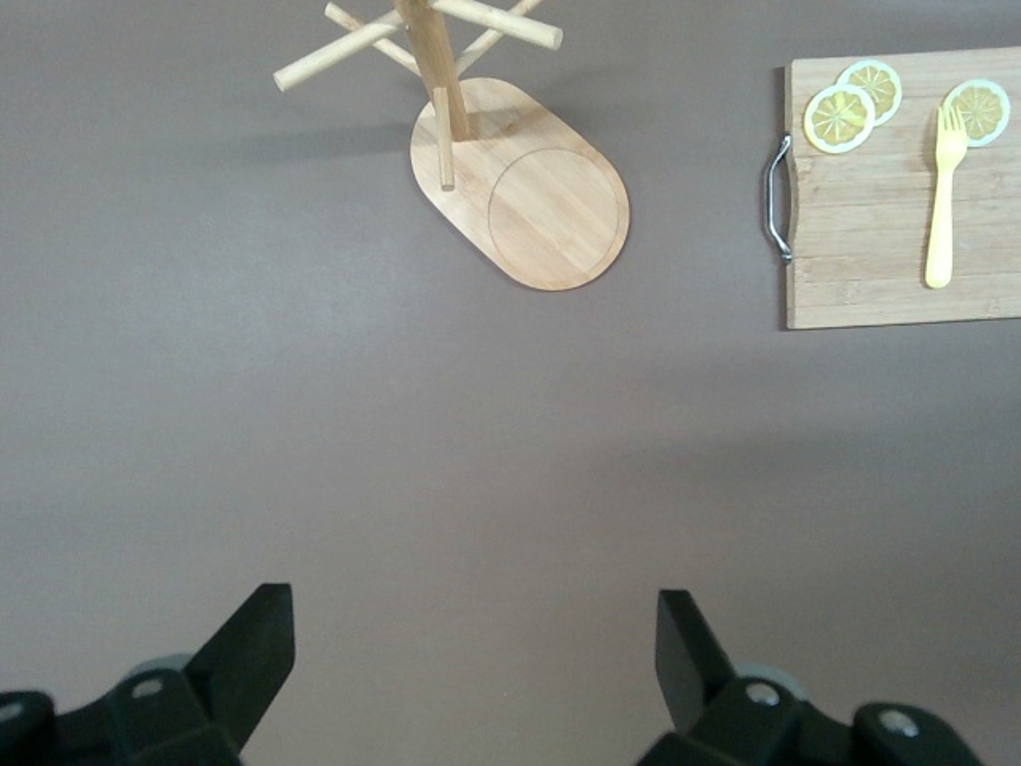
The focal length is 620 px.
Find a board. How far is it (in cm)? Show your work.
Location: (863, 200)
Opposite edges: (902, 55), (904, 323)
Span in the image = sqrt((904 - 902)^2 + (323 - 55)^2) = 268 px
Actual span: about 23.7 cm
Distance = focal length * actual span / span in the image = 620 * 23.7 / 268 = 54.8 cm
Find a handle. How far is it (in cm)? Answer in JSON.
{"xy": [785, 142], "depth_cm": 55.7}
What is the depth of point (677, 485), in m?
0.60
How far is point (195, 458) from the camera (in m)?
0.59
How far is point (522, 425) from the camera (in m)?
0.59
